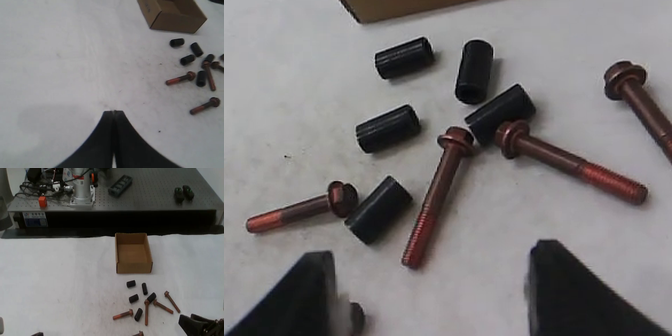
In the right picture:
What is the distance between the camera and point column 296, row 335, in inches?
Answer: It's 3.8 in away.
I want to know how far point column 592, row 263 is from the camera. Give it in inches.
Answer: 9.1 in, roughly.
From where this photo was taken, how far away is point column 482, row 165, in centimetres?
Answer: It's 28.2 cm away.
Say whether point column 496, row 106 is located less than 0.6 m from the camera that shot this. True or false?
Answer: true
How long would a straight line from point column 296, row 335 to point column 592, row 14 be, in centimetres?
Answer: Looks like 26.0 cm.
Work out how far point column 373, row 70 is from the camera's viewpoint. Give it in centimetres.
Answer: Point column 373, row 70 sits about 35.9 cm away.
